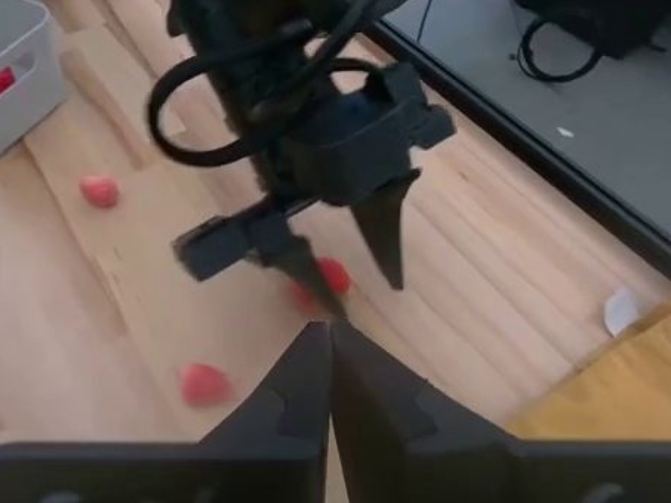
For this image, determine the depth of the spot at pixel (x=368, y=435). 74mm.
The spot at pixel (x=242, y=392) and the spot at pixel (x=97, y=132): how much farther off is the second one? 110mm.
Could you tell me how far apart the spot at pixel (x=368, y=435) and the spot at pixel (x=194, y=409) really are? 264mm.
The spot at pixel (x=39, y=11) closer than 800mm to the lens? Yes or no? Yes.
